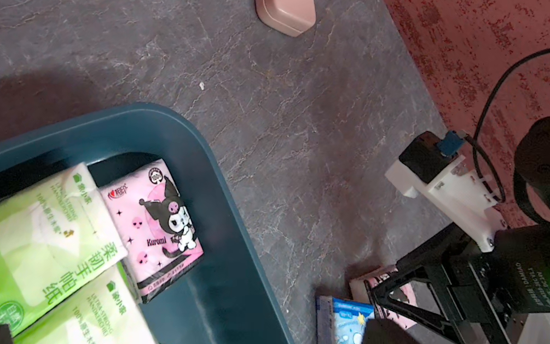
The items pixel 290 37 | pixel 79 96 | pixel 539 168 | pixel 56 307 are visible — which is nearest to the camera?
pixel 56 307

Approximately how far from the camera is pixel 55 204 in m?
0.167

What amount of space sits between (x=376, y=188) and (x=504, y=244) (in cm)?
17.5

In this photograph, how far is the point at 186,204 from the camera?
0.264 meters

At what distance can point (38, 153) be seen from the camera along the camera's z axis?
6.96 inches

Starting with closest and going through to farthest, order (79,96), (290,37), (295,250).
(79,96) → (295,250) → (290,37)

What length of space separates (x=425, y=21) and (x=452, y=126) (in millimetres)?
181

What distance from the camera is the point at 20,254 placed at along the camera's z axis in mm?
153

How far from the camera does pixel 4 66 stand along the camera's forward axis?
211 millimetres

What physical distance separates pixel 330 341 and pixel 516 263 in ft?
0.488

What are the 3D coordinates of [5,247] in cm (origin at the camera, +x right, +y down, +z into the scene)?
(-12.2, 3.3, 14.9)

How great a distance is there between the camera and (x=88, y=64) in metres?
0.255

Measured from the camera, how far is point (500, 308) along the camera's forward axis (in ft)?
1.072

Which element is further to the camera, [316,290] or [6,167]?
[316,290]

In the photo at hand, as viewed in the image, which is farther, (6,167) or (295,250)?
(295,250)

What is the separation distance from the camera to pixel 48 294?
0.159 metres

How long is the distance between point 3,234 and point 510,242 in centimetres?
34.5

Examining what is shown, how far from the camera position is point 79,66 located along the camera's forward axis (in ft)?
0.818

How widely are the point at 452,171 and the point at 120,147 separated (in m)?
0.268

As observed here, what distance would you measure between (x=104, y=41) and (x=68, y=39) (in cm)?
3.0

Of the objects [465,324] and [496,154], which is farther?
[496,154]

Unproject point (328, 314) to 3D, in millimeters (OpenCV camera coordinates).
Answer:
(41, 115, 359)

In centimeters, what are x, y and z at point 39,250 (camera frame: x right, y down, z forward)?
(-11.1, 3.6, 15.9)
